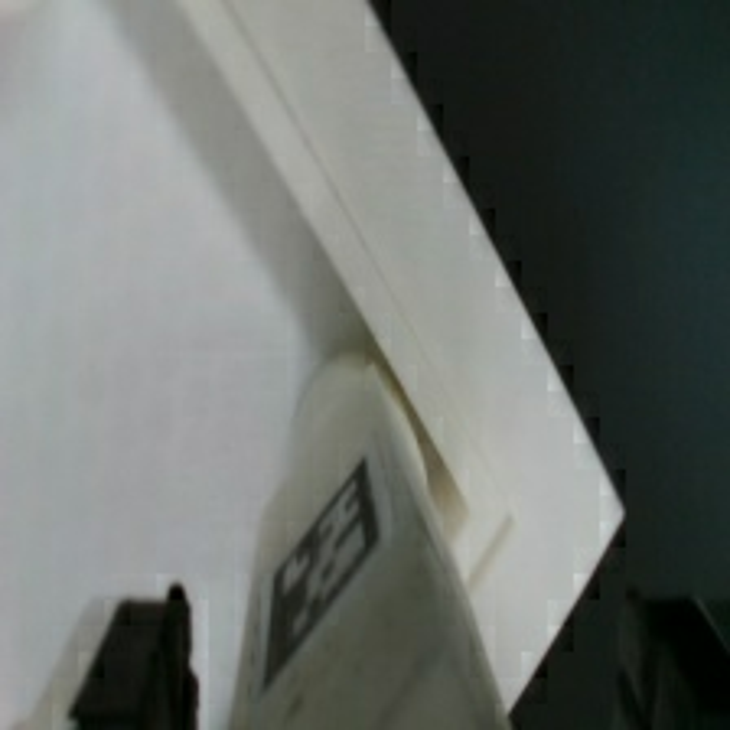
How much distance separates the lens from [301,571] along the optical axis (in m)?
0.082

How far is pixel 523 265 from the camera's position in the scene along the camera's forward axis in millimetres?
143

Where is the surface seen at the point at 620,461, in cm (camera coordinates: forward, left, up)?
(15.3, -7.4, -1.7)

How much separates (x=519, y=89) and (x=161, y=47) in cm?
9.1

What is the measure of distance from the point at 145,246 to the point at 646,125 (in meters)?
0.135

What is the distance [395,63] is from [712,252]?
104 mm

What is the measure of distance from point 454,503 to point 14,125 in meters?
0.117

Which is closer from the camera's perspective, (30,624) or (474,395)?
(474,395)

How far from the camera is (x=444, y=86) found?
0.135 meters

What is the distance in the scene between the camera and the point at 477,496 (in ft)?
0.389

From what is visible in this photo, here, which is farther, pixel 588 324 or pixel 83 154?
pixel 588 324

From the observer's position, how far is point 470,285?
0.113 metres

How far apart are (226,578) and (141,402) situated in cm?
3.5

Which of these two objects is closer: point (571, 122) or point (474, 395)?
point (474, 395)

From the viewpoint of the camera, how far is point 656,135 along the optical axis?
14.2 centimetres

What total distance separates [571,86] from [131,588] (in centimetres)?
14.2

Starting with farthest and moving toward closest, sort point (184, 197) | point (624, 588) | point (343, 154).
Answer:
point (624, 588)
point (184, 197)
point (343, 154)

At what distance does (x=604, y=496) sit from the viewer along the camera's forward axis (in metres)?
0.123

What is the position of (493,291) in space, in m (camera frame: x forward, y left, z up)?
(0.114, -0.027, 0.008)

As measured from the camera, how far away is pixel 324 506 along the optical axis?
0.090 meters

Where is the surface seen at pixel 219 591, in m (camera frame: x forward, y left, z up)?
(0.144, 0.042, -0.036)

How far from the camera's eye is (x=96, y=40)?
0.124 meters

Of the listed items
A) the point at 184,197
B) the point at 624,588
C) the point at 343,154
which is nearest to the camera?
the point at 343,154
